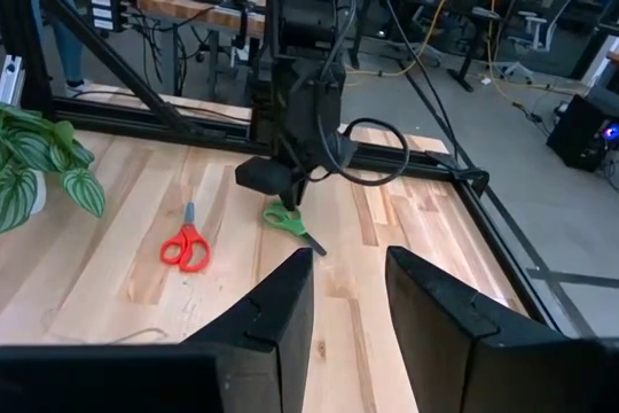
Which side of the plant at x=12, y=142 would I tap, left or right as seen in the image, to move it farther from the green scissors at x=282, y=218?
Answer: Right.
So that the arms' paths don't cross, which object should the left-hand arm in the image handle, the plant at x=12, y=142 or the green scissors at x=282, y=218?
Answer: The plant.
